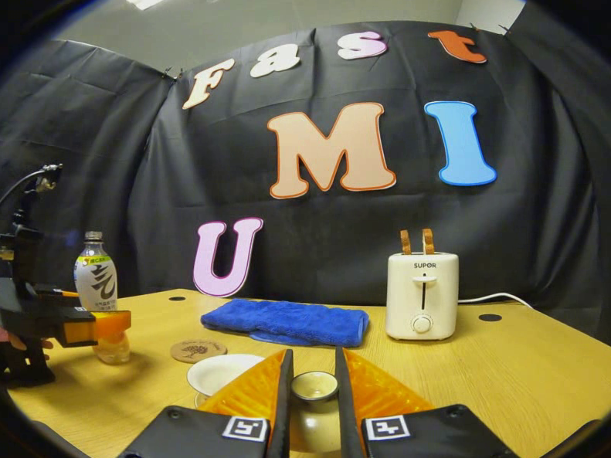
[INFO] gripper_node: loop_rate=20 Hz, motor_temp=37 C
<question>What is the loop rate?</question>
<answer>20 Hz</answer>
<question>the spot at pixel [476, 157] further from lens than the spot at pixel [264, 146]</question>
<answer>No.</answer>
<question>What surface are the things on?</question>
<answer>They are on a light wood-coloured table.</answer>
<question>The spot at pixel [198, 236] or the white toaster at [422, 294]: which one is farther away from the camera?</question>
<answer>The spot at pixel [198, 236] lies farther out.</answer>
<question>Taking depth into account, what's the distance between the folded blue towel at [286, 322] and the point at [314, 385]? In mm, please.</question>
<answer>It's about 359 mm.</answer>
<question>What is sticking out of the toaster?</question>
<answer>Two brown pieces are sticking up out of the top of the toaster.</answer>
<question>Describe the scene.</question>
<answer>A table holds a folded blue towel, a white toaster, a bottle, a round coaster and a white dish, with a gripper's orange jaws in front. Behind it, a black backdrop carries large colourful letters. Another black device with an orange part is at the left edge.</answer>
<question>The point at [314, 385] and the folded blue towel at [286, 322]: which is further from the camera?</question>
<answer>The folded blue towel, I'd say.</answer>
